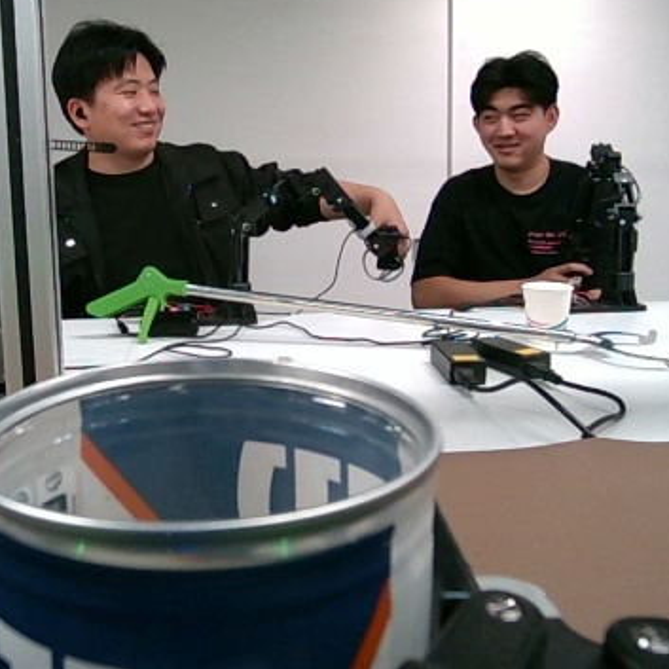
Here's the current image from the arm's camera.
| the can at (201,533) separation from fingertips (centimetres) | 7.4 |
